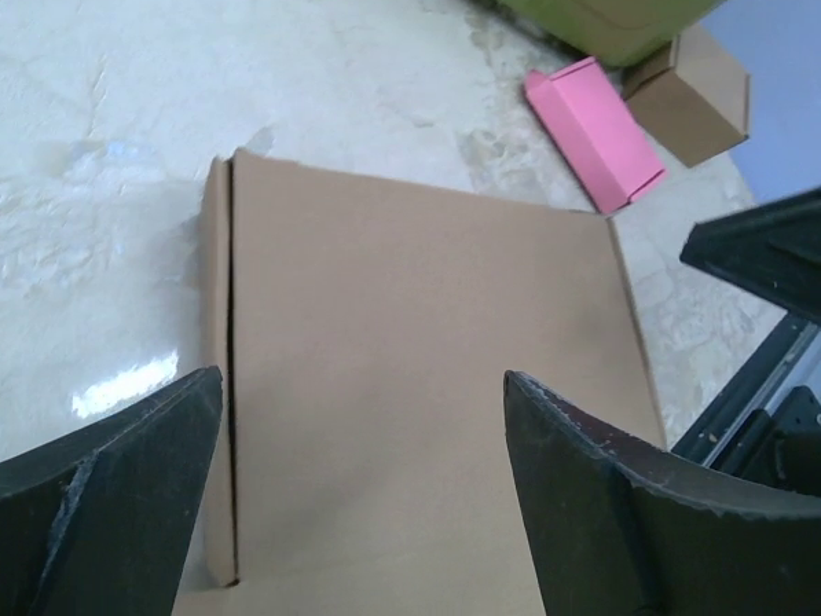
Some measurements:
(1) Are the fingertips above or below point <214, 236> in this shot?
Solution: In the shot, the fingertips are below point <214, 236>.
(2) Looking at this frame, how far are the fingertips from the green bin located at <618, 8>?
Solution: The fingertips are 17.2 in from the green bin located at <618, 8>.
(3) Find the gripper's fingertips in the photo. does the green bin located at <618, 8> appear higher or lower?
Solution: In the photo, the green bin located at <618, 8> appears higher than the gripper's fingertips.
